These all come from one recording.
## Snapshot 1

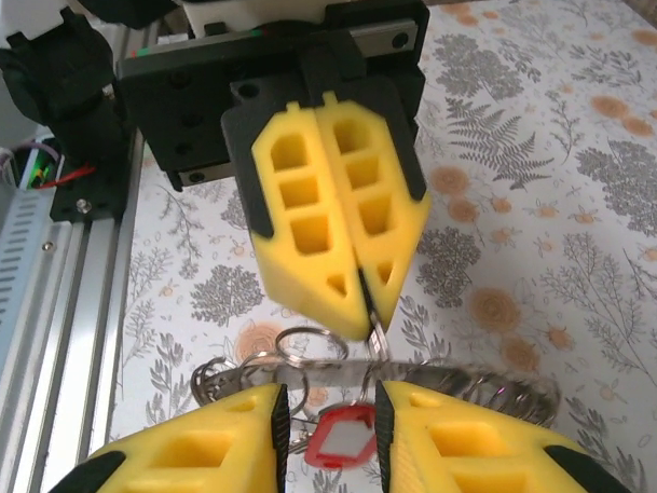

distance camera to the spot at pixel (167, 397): 32 centimeters.
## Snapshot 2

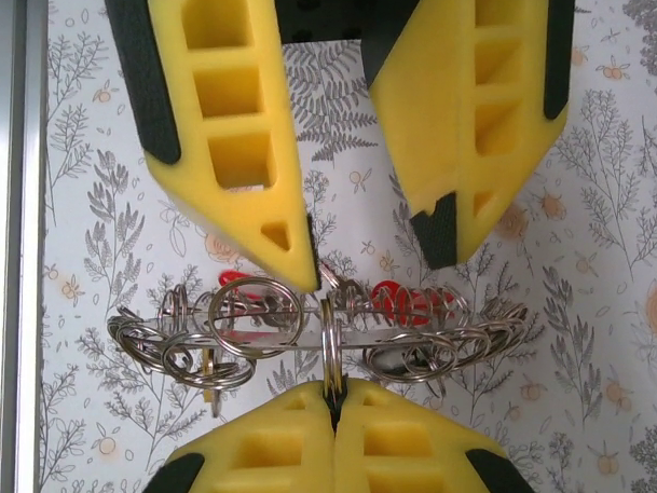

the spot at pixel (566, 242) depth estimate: 31 centimeters.
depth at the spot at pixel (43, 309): 25 centimeters.
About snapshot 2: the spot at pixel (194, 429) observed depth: 25 centimeters.
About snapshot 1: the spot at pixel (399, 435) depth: 7 centimeters.
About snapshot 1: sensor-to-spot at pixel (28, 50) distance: 33 centimeters.
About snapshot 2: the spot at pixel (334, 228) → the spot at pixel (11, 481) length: 24 centimeters.
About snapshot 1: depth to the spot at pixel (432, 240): 39 centimeters.
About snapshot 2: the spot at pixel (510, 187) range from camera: 9 centimeters.
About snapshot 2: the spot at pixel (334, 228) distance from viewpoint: 29 centimeters.
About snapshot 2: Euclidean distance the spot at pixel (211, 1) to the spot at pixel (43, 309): 25 centimeters.
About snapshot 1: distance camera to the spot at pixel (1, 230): 41 centimeters.
